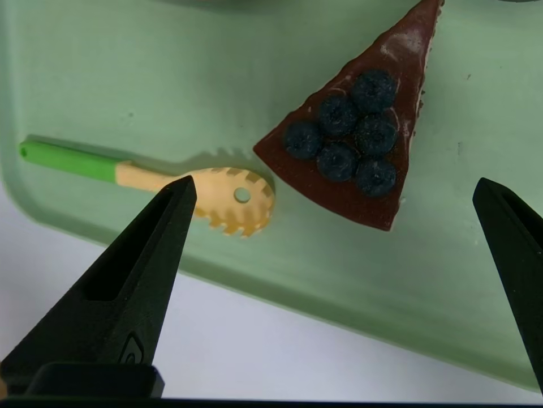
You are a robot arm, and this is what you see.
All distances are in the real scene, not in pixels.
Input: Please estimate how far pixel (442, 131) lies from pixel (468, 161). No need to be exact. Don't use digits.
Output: Nineteen millimetres.
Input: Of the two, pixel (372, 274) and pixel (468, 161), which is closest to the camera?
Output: Pixel (468, 161).
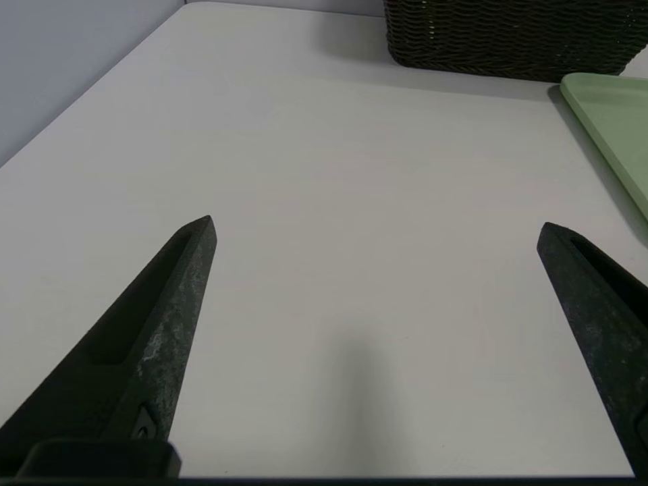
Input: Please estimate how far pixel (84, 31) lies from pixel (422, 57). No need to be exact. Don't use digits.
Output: Three hundred three millimetres.
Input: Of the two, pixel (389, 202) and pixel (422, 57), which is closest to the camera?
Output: Pixel (389, 202).
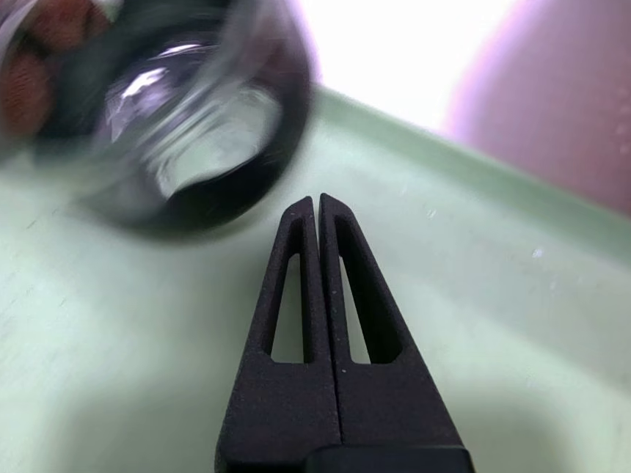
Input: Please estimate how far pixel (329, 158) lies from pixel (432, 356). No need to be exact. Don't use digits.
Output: Sixty-eight millimetres.
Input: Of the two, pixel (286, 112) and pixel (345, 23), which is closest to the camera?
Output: Pixel (286, 112).
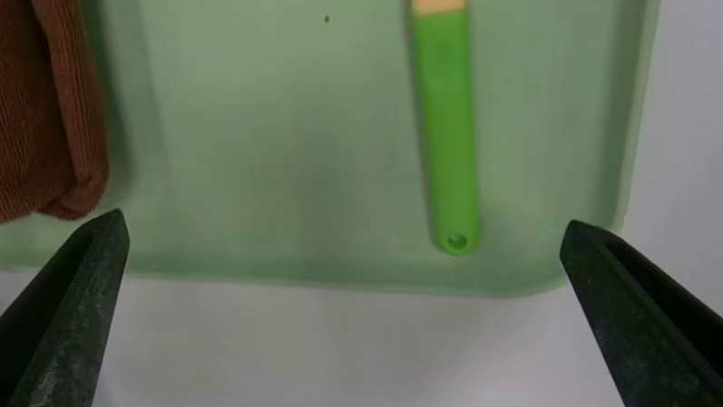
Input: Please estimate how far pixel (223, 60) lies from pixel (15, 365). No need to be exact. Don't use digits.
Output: One hundred thirty-three millimetres.
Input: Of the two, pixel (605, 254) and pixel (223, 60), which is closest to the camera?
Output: Pixel (605, 254).
